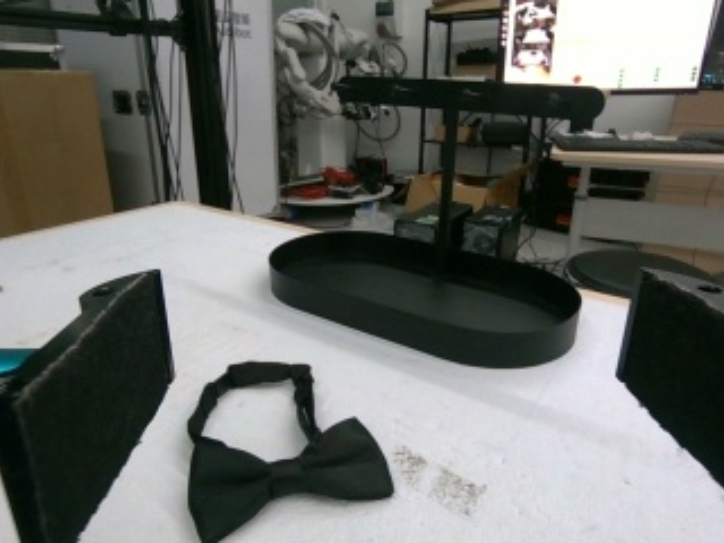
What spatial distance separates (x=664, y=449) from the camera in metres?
0.285

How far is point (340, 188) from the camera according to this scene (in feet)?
10.225

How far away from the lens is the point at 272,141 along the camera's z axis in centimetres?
265.7

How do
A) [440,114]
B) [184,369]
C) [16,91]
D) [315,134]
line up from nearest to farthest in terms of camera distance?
1. [184,369]
2. [16,91]
3. [315,134]
4. [440,114]

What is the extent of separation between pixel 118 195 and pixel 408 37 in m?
2.180

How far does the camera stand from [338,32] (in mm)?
3099

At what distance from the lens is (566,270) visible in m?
1.219

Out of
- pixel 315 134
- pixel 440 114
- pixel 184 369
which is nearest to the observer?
pixel 184 369

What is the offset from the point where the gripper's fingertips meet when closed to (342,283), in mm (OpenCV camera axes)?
(-24, 6, 389)

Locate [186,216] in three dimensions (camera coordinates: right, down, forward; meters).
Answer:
(-0.273, -0.086, 0.753)

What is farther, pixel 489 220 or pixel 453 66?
pixel 453 66

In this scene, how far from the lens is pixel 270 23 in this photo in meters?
2.461

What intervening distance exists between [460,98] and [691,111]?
7.370 ft

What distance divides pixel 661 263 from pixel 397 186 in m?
2.366

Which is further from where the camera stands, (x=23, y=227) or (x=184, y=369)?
(x=23, y=227)

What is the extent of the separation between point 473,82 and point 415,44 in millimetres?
3283

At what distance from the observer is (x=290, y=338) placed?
397 mm

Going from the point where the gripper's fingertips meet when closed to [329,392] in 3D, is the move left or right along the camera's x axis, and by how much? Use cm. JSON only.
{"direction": "left", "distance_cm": 2.6}

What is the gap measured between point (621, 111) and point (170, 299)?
2944 mm

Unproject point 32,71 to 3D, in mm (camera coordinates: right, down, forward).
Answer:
(-1171, -713, 1686)

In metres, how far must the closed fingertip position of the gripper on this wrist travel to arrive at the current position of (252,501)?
0.166

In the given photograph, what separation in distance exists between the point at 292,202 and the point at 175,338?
265.0cm

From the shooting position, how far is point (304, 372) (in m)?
0.331

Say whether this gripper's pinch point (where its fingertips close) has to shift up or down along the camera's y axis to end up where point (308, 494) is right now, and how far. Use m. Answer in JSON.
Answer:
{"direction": "down", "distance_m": 0.106}

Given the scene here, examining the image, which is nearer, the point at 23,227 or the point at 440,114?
the point at 23,227

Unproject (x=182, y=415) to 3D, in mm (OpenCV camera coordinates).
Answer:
(-113, 90, 303)

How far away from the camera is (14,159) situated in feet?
5.517
